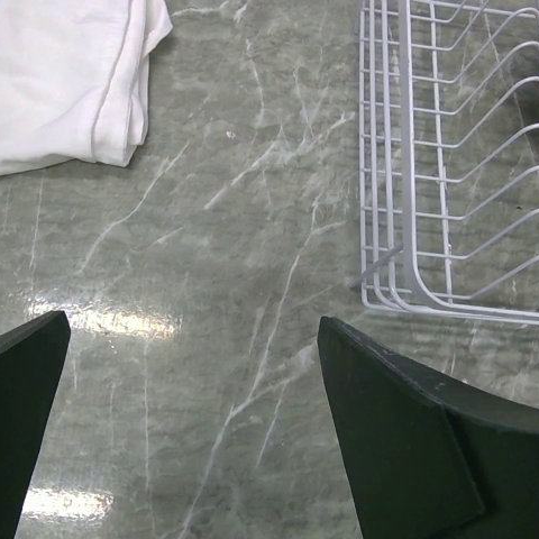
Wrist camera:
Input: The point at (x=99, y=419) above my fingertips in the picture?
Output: No.
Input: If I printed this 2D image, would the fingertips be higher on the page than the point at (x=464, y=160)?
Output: No.
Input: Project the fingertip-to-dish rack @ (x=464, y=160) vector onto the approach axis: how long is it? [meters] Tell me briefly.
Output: Estimated 0.226 metres.
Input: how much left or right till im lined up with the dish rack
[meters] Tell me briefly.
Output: Close to 0.216 metres right.
